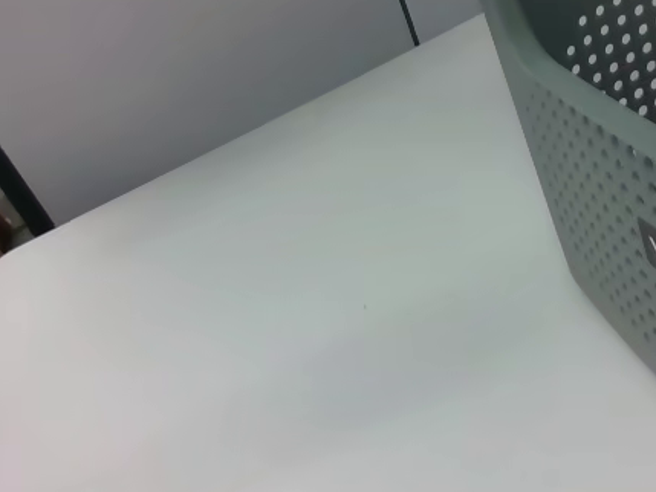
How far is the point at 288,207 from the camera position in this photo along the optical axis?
0.651m

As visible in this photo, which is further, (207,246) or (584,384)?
(207,246)

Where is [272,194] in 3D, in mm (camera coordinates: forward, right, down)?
(673, -40, -37)

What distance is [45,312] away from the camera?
0.667 meters

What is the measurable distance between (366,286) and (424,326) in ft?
0.198

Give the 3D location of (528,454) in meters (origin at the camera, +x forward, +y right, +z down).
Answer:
(0.397, 0.086, 0.090)

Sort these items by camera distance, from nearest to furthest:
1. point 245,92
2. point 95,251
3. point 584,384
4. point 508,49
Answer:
1. point 508,49
2. point 584,384
3. point 95,251
4. point 245,92

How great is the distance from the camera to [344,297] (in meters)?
0.541

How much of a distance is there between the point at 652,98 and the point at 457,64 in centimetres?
27.1

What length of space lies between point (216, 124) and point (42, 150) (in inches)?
6.13

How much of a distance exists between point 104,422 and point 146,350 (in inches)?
2.23

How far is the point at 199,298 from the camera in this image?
602mm

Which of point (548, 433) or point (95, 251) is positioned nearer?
point (548, 433)

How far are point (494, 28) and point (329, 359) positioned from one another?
0.210 metres

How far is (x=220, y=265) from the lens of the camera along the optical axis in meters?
0.625

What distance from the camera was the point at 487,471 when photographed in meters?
0.398

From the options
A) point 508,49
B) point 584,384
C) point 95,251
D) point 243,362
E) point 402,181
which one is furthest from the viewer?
point 95,251

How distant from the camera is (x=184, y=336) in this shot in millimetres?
573

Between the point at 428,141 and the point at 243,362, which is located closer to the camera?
the point at 243,362

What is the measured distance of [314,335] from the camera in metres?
0.523

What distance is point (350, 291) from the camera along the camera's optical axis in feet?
1.778

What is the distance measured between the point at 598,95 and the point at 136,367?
0.356 m

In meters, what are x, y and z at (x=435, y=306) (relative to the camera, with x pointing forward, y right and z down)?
(0.500, 0.058, 0.033)
